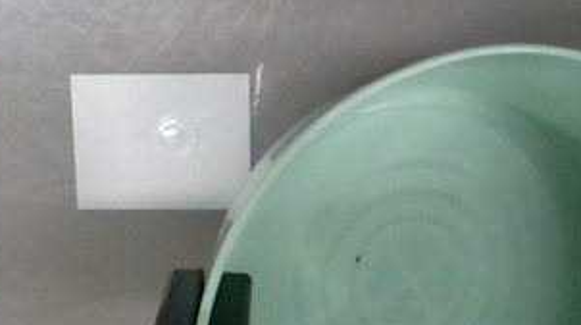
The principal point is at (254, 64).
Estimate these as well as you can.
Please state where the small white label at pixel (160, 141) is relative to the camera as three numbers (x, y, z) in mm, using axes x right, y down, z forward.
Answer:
-24, 20, 190
